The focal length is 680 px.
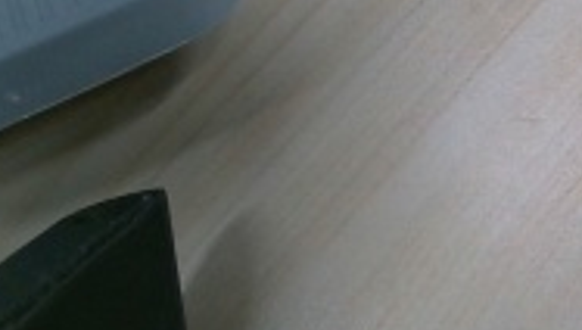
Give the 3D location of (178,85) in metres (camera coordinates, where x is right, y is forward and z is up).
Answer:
(-0.019, 0.125, 0.014)

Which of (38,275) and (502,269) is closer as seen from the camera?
(38,275)

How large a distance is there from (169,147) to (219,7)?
0.099 ft

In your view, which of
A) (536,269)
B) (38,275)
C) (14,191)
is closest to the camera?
(38,275)

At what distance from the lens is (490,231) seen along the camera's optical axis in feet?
0.332

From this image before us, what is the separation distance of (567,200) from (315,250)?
1.59 inches

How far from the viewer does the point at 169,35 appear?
97 millimetres

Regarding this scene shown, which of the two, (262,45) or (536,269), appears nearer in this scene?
(536,269)

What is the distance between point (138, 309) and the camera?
8.0cm

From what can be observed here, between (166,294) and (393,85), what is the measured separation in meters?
0.054

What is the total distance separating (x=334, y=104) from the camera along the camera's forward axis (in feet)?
0.385

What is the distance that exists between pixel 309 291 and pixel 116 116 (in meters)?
0.047

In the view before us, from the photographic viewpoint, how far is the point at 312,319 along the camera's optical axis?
0.331 feet

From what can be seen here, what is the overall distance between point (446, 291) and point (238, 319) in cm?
3.1

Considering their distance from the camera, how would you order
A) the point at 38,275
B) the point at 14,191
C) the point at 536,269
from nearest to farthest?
1. the point at 38,275
2. the point at 536,269
3. the point at 14,191

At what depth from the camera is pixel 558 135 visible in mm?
106

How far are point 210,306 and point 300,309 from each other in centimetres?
1.4

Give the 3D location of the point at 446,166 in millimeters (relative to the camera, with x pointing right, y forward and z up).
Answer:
(25, 108, 0)

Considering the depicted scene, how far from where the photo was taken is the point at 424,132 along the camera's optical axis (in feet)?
0.365

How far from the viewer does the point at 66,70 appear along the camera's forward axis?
9.5 centimetres

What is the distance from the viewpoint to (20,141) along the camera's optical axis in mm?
125

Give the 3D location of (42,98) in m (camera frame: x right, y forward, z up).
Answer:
(-0.031, 0.097, 0.009)

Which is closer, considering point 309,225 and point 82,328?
point 82,328
